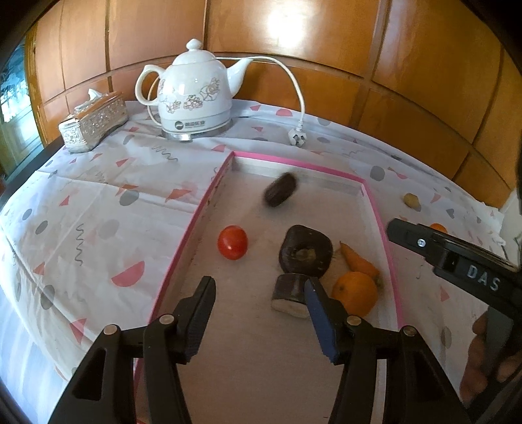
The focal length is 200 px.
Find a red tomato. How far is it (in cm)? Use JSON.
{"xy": [232, 242], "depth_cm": 16.1}
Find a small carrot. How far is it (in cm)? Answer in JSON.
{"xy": [354, 259], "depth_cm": 17.8}
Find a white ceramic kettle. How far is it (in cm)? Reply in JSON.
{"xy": [196, 89], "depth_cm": 26.1}
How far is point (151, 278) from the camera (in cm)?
15.8
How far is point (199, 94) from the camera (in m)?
0.268
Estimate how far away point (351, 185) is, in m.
0.247
